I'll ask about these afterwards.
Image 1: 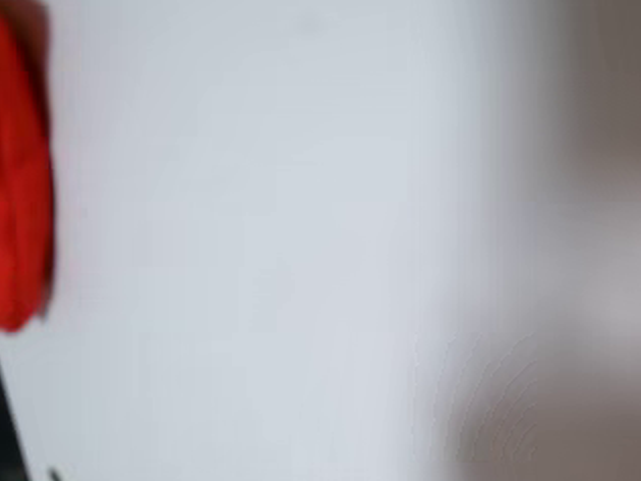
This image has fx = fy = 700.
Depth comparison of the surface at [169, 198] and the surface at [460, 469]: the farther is the surface at [169, 198].
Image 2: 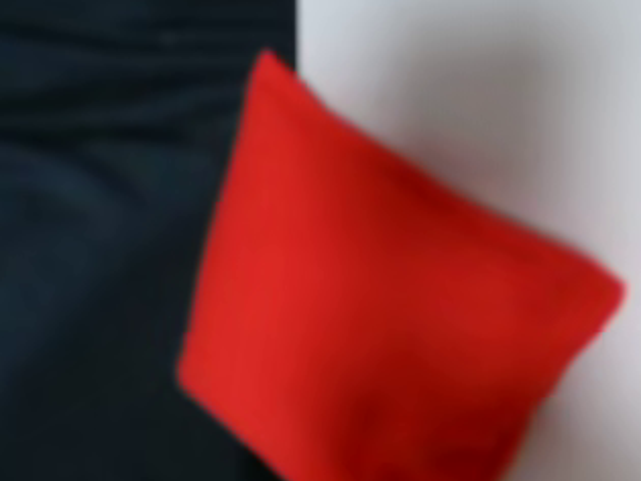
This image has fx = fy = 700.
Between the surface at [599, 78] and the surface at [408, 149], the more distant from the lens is the surface at [408, 149].
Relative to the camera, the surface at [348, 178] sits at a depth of 0.18 metres.
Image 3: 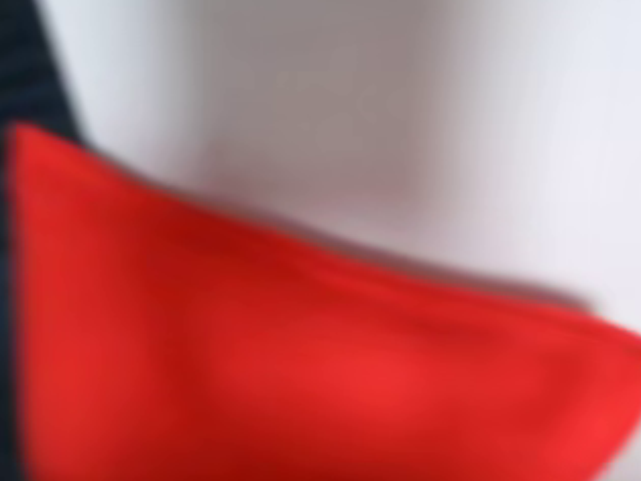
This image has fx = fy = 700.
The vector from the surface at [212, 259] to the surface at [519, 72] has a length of 0.07 metres.
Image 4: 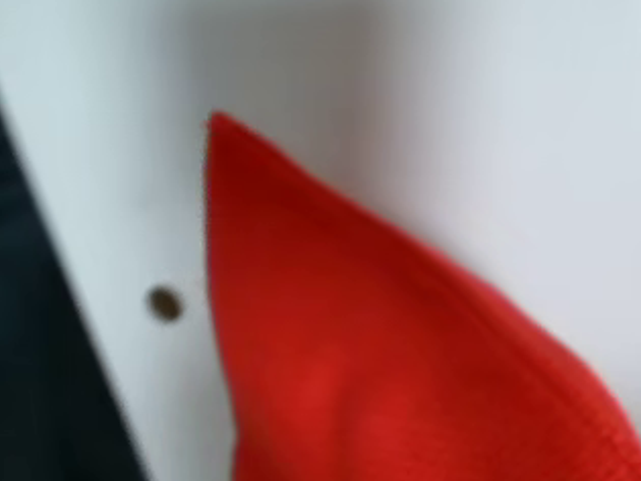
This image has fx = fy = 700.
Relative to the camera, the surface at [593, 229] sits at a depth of 0.14 metres.
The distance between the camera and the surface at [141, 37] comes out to 0.16 metres.
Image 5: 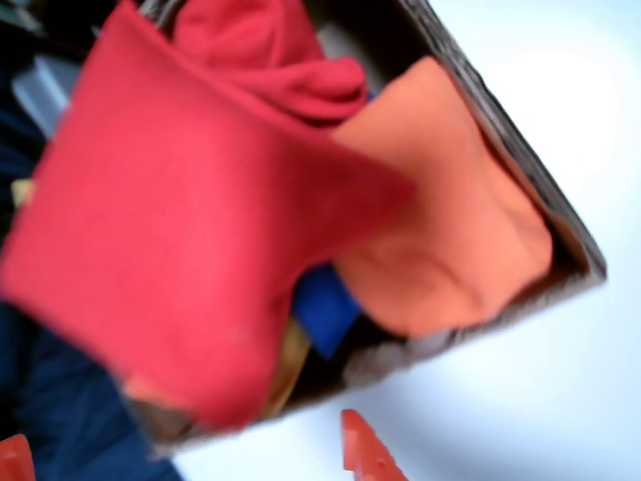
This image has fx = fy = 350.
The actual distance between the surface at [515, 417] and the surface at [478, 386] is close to 0.03 metres.
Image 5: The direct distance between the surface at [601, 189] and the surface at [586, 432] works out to 0.14 metres.
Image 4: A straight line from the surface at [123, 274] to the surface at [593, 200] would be 0.11 metres long.
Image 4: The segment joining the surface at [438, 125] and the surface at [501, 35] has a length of 0.02 metres.
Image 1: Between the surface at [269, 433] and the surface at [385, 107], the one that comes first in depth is the surface at [385, 107].
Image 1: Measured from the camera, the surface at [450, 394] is 0.13 metres away.
